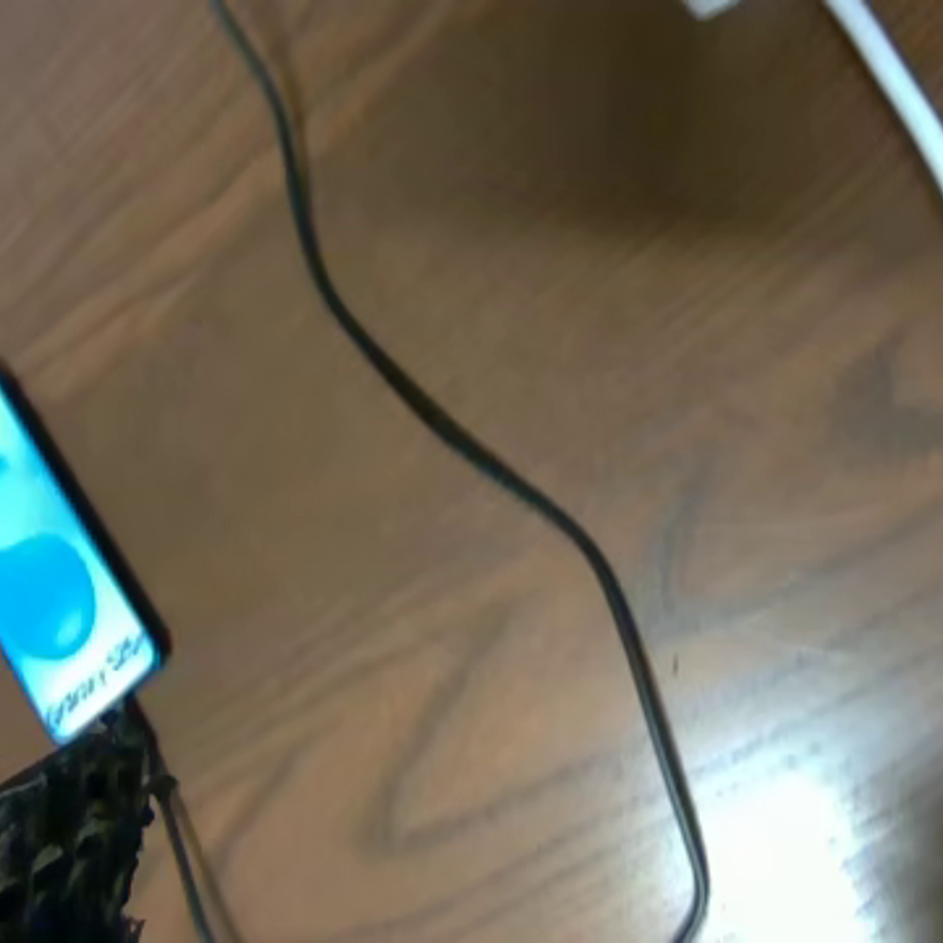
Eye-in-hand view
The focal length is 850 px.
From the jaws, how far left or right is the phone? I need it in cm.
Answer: left by 22.1
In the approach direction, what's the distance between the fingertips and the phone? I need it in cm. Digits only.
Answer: 24.8
